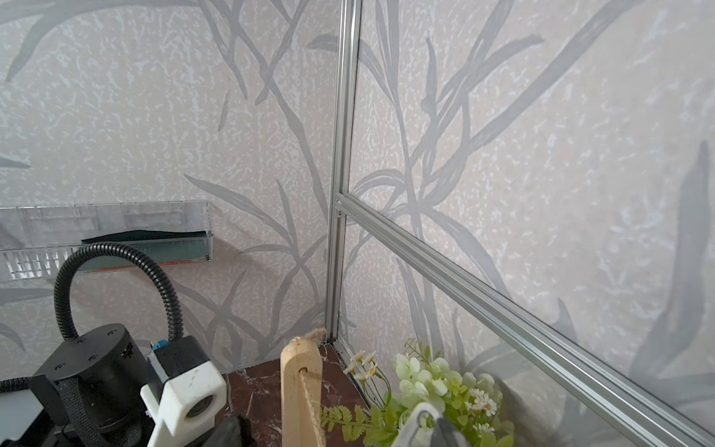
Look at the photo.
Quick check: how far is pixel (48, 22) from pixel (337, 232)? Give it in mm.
613 millimeters
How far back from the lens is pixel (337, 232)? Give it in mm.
803 millimeters
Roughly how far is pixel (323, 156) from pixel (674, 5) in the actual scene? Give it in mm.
570 millimeters
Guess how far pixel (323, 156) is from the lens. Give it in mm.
747 millimeters
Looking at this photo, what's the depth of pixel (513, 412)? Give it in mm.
431 millimeters
